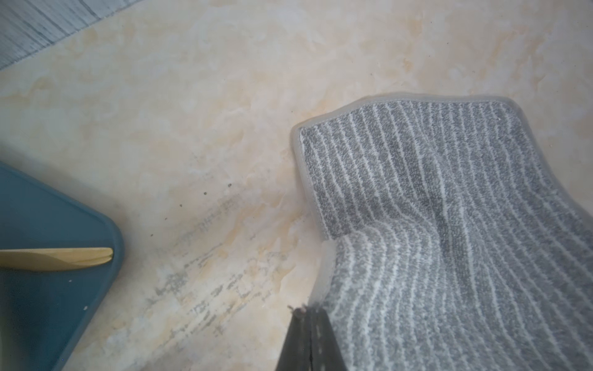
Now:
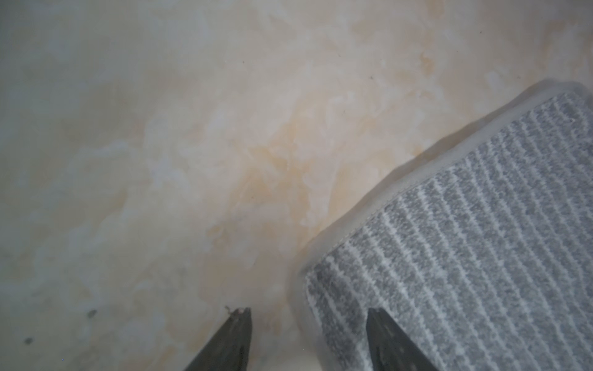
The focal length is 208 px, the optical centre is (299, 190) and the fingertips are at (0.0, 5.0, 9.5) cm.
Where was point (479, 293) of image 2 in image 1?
[397, 170]
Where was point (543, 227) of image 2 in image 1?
[446, 164]
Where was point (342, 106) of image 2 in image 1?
[353, 90]
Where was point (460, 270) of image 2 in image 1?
[389, 154]
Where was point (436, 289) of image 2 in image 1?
[370, 160]
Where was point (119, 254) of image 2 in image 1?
[240, 160]
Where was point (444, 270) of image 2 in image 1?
[378, 152]
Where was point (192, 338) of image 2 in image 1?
[273, 201]
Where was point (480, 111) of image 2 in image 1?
[441, 92]
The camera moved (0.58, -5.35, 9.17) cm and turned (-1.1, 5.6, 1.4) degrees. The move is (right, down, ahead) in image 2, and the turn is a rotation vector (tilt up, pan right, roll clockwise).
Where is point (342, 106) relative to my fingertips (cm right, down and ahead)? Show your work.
In image 1: (353, 90)
Lens distortion: small, but non-square pixels can throw off triangulation
Depth ≈ 12.2 cm
Right of the camera ≈ 2.5 cm
Down from the camera ≈ -4.6 cm
Offset = (right, down, depth) - fingertips = (2.5, -4.6, 12.2) - (0.0, 5.0, 9.5) = (2.5, -9.6, 2.7) cm
Would the fingertips close on that exact spot? no
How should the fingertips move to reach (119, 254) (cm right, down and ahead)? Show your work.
In image 1: (240, 160)
Lens distortion: small
Corrected for the turn = (240, 160) rotated by (1.1, -5.6, -1.4) degrees = (216, 157)
Parallax in x = 216 - 119 = 97 px
Pixels from centre = 216 - 299 = -83 px
Depth = (focal length × move right - pixels from centre × move ahead) / parallax = (208 × 0.58 - (-83) × 9.17) / 97 = (120.64 - (-761.11)) / 97 = 881.75 / 97 = 9.1 cm
Right of the camera ≈ -7.9 cm
Down from the camera ≈ 2.6 cm
Offset = (right, down, depth) - fingertips = (-7.9, 2.6, 9.1) - (0.0, 5.0, 9.5) = (-7.9, -2.4, -0.4) cm
Would the fingertips close on that exact spot? no
